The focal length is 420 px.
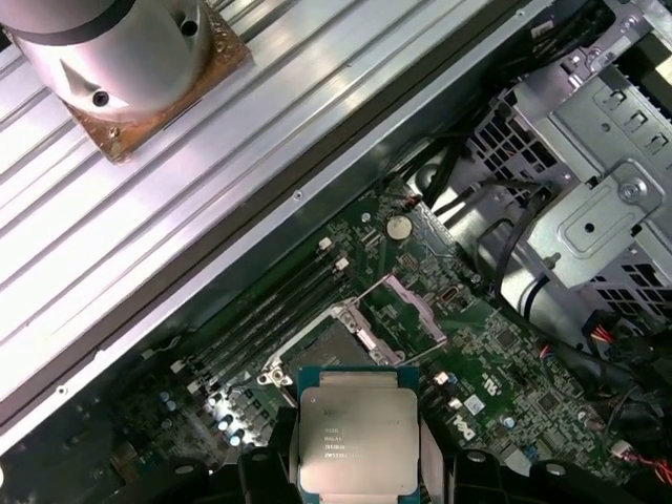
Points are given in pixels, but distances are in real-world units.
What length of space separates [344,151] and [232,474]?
139 millimetres

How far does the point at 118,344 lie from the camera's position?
0.185 metres

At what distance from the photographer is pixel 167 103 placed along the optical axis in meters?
0.355

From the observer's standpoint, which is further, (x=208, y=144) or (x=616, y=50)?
(x=208, y=144)

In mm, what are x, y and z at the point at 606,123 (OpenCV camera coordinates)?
(171, -85, 260)

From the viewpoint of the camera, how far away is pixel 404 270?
0.336 meters

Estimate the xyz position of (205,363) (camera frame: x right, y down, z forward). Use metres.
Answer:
(-0.104, 0.084, 0.327)

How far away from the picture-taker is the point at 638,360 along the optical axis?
0.248 metres

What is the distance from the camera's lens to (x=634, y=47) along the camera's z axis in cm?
25.7

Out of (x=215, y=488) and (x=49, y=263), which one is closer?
(x=215, y=488)

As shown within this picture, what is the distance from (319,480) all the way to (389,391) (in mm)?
39

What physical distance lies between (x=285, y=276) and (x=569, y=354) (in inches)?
9.50

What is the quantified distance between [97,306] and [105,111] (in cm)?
16.5

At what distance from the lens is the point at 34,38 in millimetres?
269

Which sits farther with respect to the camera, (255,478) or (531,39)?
(531,39)

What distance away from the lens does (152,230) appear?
36.5cm

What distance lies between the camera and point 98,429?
27.1 cm
